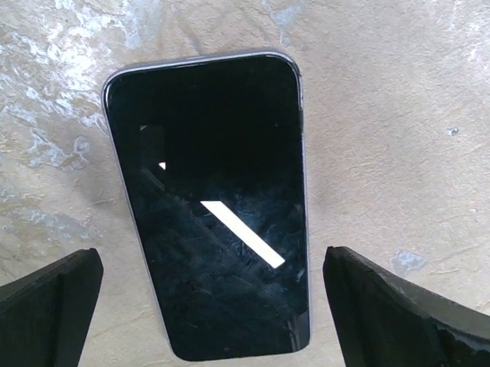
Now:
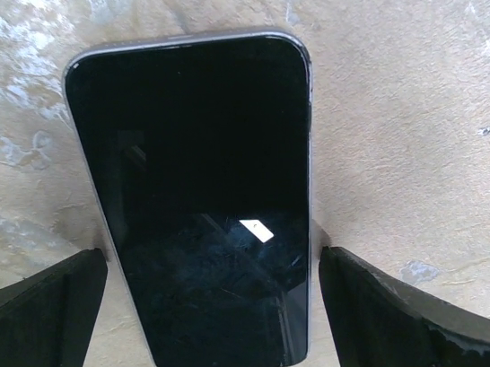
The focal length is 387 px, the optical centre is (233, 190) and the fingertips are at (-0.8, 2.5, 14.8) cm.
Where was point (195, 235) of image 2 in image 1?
[208, 224]
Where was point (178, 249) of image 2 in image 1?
[192, 237]
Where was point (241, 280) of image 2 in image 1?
[248, 266]
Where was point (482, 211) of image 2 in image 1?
[459, 203]
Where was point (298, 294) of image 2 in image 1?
[299, 281]
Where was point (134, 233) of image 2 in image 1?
[156, 223]
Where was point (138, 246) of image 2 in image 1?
[159, 234]
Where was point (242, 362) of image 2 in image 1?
[251, 348]
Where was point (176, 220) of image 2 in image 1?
[192, 211]
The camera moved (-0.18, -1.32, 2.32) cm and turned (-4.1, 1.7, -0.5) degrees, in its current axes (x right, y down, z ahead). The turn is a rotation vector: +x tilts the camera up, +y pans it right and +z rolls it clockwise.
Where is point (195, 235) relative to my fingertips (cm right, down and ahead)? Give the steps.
Match in image 1: (208, 224)
Lens distortion: small
With the camera's turn undone = (208, 224) rotated by (4.1, -1.7, 0.5) degrees = (196, 196)
Shift in y = 196 - 235 = -39 px
Pixels from centre = 196 - 190 = 6 px
Depth = (focal length * move down - pixels from centre * move ahead) / shift = (387 * (-1.32) - 6 * 2.32) / (-39) = (-510.84 - 13.92) / (-39) = -524.76 / (-39) = 13.5 cm
Right of the camera = (x - centre x) * depth / focal length = (195 - 233) * 13.5 / 387 = -1.3 cm
Down from the camera = (y - centre y) * depth / focal length = (235 - 190) * 13.5 / 387 = 1.6 cm
From the fingertips = (right, down, depth) - fingertips = (-1.3, 1.6, 13.5) - (-0.8, 2.5, 14.8) = (-0.5, -0.9, -1.3) cm
Would the fingertips close on that exact spot? maybe
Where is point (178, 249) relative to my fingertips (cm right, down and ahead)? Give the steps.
Match in image 1: (192, 237)
Lens distortion: small
With the camera's turn undone = (192, 237) rotated by (4.1, -1.7, 0.5) degrees = (180, 209)
Shift in y = 209 - 249 = -40 px
Pixels from centre = 209 - 190 = 19 px
Depth = (focal length * move down - pixels from centre * move ahead) / shift = (387 * (-1.32) - 19 * 2.32) / (-40) = (-510.84 - 44.08) / (-40) = -554.92 / (-40) = 13.9 cm
Right of the camera = (x - centre x) * depth / focal length = (178 - 233) * 13.9 / 387 = -2.0 cm
Down from the camera = (y - centre y) * depth / focal length = (249 - 190) * 13.9 / 387 = 2.1 cm
From the fingertips = (right, down, depth) - fingertips = (-2.0, 2.1, 13.9) - (-0.8, 2.5, 14.8) = (-1.2, -0.4, -0.9) cm
Would the fingertips close on that exact spot? yes
